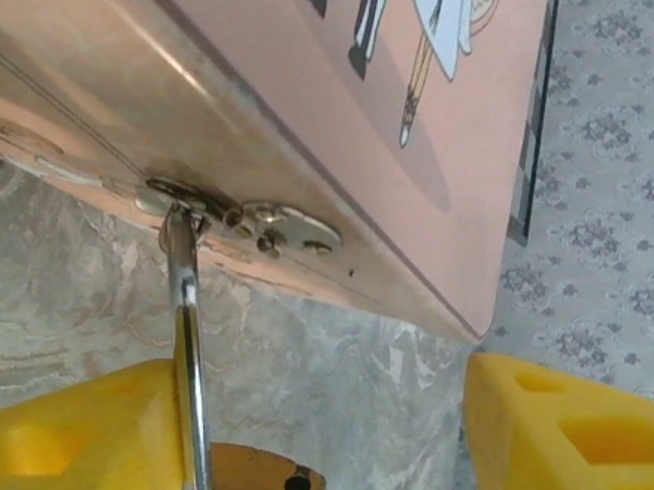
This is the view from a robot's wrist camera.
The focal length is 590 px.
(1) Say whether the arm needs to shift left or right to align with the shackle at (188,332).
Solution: Left
